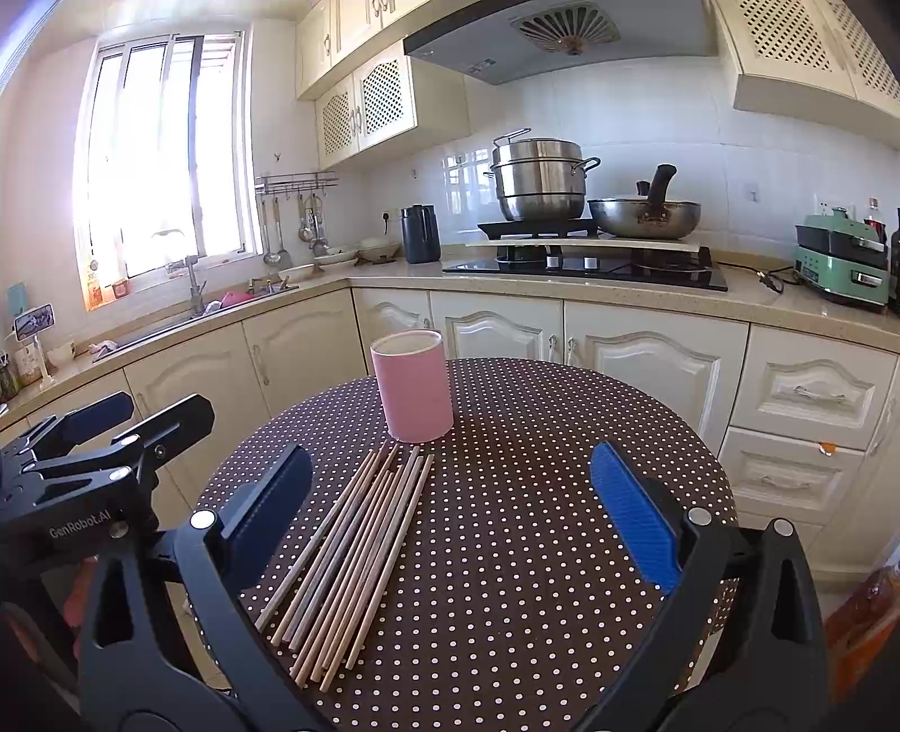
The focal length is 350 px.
> If you nudge a selection box from the sink tap to the pink cup on this image using arrow keys, do you press left or right?
A. left
B. right
B.
> To drag a cursor across this photo from the pink cup to the sink tap, which way would you move the mouse, left or right?
A. left
B. right
A.
> To stretch a string straight from the camera to one object, which needs the longer string, the pink cup or the sink tap?
A. the pink cup
B. the sink tap
B.
> Suppose the sink tap and the pink cup were aligned directly in front of the lens, one behind the other. Which would hide the other, the pink cup or the sink tap?
A. the pink cup
B. the sink tap
A.
